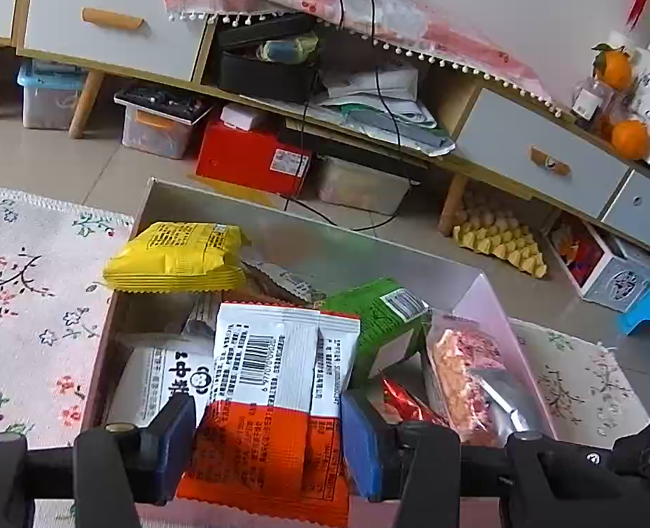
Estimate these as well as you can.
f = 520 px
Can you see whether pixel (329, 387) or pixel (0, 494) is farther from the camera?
pixel (329, 387)

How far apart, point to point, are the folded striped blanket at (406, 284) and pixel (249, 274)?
This photo doesn't show any folded striped blanket.

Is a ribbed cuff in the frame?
no

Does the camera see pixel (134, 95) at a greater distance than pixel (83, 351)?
yes

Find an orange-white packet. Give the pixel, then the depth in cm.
(278, 424), 14.2 cm

